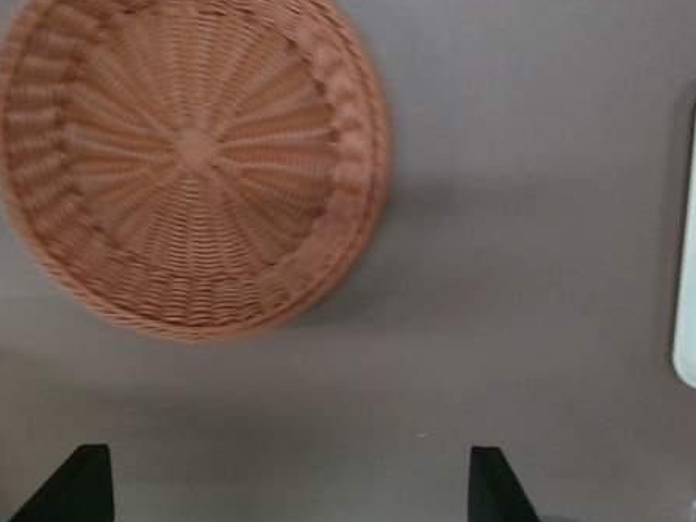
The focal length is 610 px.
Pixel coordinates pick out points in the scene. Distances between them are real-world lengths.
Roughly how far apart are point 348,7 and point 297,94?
7.4 centimetres

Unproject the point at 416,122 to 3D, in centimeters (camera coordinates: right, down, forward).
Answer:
(5.3, -10.8, 47.2)

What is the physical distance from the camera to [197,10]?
447 mm

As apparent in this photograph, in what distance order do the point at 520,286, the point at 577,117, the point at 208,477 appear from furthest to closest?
the point at 208,477 > the point at 520,286 > the point at 577,117

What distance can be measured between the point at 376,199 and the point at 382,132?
0.158 feet

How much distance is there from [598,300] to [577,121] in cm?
15.1

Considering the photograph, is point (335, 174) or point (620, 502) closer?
point (335, 174)

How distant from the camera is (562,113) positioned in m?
0.465

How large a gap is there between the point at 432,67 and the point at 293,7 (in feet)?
0.373

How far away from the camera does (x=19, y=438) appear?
577 millimetres

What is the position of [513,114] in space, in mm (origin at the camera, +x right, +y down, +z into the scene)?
(127, -112, 467)

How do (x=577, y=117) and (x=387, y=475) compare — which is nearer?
(x=577, y=117)

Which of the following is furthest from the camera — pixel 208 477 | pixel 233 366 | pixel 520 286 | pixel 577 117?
pixel 208 477

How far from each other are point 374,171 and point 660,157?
0.227 m

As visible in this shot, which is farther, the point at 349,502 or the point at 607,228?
the point at 349,502

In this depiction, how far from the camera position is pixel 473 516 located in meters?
0.143

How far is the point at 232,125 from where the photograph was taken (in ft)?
1.545

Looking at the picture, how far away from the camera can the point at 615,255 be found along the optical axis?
0.497 m

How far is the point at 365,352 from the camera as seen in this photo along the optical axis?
53.3 centimetres

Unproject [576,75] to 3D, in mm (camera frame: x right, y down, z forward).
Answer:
(172, -139, 457)

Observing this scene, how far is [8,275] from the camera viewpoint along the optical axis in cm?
52.7

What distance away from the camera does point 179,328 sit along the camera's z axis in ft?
1.556

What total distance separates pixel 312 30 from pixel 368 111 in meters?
0.070
